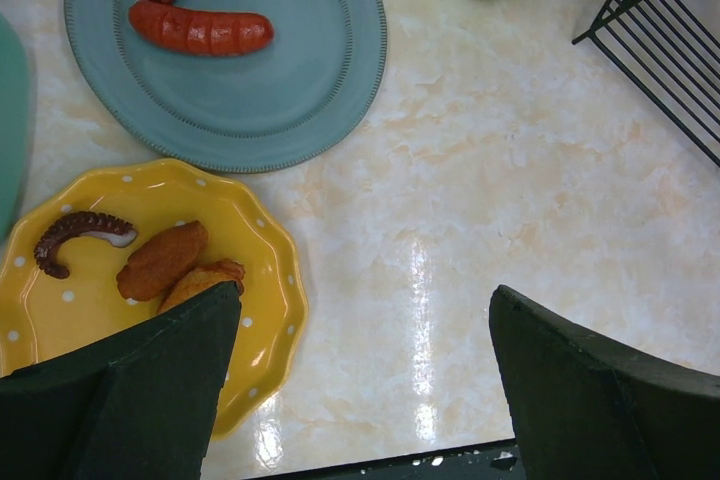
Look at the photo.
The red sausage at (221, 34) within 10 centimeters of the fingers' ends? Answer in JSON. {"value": false}
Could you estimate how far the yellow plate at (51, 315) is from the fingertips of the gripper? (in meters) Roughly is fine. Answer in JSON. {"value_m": 0.24}
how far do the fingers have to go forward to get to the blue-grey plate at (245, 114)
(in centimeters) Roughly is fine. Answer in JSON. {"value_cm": 19}
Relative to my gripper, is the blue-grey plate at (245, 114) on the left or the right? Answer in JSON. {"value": "left"}
